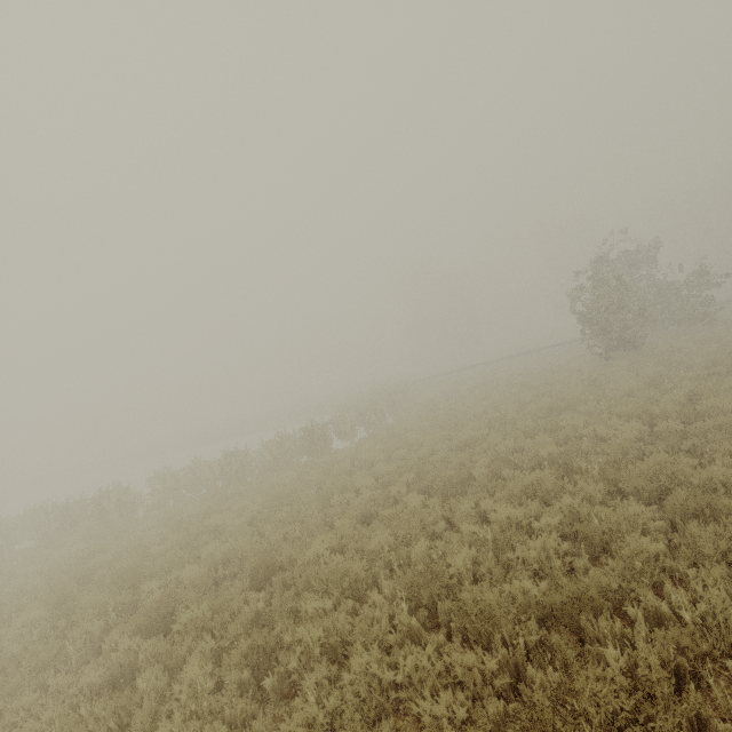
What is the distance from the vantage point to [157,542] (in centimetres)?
1159

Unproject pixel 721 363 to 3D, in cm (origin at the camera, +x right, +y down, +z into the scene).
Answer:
(1218, -10, 1255)

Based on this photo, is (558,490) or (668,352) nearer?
(558,490)

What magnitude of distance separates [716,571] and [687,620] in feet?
2.38

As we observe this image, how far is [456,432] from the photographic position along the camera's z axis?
45.1ft

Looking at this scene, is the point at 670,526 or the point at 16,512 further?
the point at 16,512

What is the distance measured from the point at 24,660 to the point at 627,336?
24.1 m

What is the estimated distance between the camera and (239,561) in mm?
8789

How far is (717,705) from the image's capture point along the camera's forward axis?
3344 millimetres

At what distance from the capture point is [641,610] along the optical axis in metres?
4.28

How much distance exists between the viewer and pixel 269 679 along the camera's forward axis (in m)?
4.79

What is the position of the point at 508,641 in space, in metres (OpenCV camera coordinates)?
(1.67, 3.22, 4.28)

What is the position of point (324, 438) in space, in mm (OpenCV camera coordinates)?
(-2156, 3752, 18906)

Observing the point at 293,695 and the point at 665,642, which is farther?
the point at 293,695

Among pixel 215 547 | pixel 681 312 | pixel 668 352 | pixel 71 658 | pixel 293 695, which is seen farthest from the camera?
pixel 681 312

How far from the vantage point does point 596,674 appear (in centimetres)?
344

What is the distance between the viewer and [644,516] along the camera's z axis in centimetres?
592

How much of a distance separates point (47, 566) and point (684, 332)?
105 feet

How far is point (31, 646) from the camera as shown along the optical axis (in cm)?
666

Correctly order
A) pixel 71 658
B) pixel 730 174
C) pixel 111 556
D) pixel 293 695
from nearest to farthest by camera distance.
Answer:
pixel 293 695 → pixel 71 658 → pixel 111 556 → pixel 730 174
